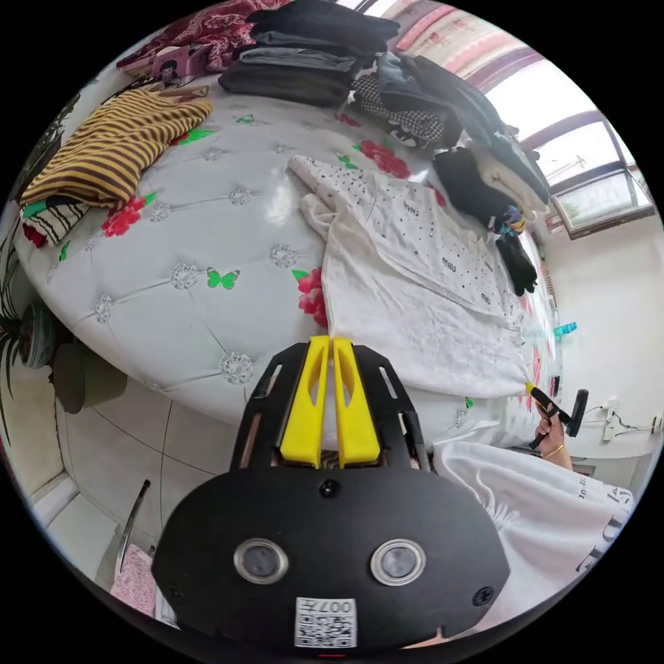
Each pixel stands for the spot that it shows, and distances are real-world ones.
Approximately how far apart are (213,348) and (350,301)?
16.9cm

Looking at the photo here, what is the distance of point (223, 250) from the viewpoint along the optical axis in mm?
191

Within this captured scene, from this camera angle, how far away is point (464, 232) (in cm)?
40.5

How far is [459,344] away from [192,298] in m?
0.413

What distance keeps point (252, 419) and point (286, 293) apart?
0.553 feet

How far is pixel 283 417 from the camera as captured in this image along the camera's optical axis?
72 mm

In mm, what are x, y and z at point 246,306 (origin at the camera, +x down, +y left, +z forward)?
(-33, 93, 195)

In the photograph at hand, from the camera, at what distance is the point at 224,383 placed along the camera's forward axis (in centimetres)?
17.8

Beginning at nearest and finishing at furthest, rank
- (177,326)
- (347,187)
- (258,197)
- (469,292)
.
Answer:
(177,326)
(258,197)
(347,187)
(469,292)

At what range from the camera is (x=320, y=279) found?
236 millimetres

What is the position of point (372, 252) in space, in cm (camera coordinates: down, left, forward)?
(-12.3, -5.6, 26.2)

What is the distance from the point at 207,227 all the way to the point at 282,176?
14.0 cm

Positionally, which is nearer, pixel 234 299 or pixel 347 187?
pixel 234 299

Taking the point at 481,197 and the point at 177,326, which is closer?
the point at 177,326

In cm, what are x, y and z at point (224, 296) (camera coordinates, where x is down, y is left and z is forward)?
(-4.4, 11.7, 18.7)

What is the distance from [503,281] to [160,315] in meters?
0.822

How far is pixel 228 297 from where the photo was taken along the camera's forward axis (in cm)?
18.8

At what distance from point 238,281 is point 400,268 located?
0.235 metres

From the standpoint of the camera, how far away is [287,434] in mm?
66

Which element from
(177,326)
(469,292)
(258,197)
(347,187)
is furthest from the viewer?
(469,292)

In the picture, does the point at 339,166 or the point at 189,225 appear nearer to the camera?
the point at 189,225

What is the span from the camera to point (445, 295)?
32.4 centimetres

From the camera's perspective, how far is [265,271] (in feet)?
0.686
